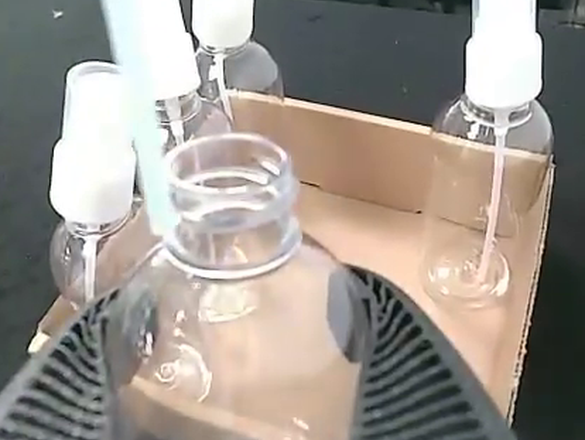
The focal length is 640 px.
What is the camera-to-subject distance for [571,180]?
32.6cm

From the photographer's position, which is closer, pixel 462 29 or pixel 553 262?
pixel 553 262

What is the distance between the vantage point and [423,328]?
0.106 metres

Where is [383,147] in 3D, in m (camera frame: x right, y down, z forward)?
(0.044, -0.035, 0.312)

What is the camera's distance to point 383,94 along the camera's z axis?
386 mm

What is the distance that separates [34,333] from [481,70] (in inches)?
9.05

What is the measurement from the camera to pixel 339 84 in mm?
398

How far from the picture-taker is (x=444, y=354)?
0.332 ft

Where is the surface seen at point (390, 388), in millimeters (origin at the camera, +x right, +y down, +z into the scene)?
(14, 24, 95)

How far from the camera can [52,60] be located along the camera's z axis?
1.438 feet

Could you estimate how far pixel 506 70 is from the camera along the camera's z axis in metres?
0.202

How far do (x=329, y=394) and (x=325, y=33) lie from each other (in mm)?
363

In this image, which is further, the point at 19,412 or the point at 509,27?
the point at 509,27

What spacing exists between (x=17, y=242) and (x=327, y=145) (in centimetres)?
17.2

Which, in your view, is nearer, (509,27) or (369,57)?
(509,27)

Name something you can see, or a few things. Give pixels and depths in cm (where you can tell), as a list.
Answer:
- cardboard box (393, 157): 31.4 cm
- uncapped bottle (231, 205)

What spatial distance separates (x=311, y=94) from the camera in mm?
395

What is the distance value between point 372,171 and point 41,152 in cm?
20.1
